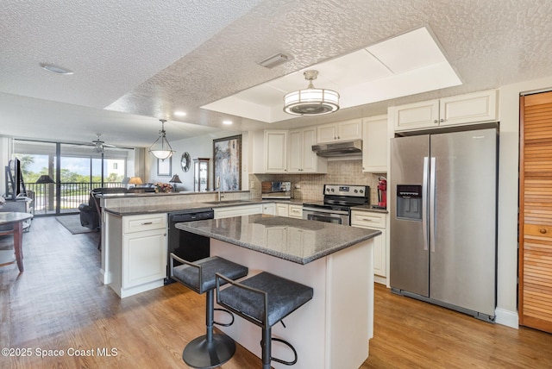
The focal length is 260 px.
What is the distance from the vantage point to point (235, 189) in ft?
18.6

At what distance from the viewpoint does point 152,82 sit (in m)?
2.51

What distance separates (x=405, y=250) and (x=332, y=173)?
1850 millimetres

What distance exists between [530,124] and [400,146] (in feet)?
3.42

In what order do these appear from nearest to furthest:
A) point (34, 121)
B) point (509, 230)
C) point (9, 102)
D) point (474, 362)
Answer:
point (474, 362) < point (509, 230) < point (9, 102) < point (34, 121)

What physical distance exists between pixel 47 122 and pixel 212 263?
5.95 m

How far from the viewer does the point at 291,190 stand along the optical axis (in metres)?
5.00

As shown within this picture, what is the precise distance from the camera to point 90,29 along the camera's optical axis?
1.58 meters

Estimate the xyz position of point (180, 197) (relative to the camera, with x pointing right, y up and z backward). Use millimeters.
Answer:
(-1426, -200, -3965)

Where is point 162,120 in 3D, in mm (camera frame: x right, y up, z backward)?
(-2047, 1160, -4781)

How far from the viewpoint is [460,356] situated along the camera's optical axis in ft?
6.32

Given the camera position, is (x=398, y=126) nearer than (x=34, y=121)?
Yes

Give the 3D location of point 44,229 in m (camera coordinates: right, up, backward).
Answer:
(-5.34, -1.04, -6.11)

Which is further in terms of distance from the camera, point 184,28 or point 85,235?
point 85,235

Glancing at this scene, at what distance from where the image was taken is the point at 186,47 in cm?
180

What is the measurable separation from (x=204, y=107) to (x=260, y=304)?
2702mm

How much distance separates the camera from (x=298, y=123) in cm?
420

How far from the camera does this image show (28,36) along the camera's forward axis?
1644 millimetres

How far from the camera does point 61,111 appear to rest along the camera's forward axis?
4.64 metres

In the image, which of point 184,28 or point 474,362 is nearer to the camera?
point 184,28

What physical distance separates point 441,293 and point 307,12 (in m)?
2.78

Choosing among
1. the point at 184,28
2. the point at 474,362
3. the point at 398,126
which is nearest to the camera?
the point at 184,28

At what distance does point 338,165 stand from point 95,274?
381 cm
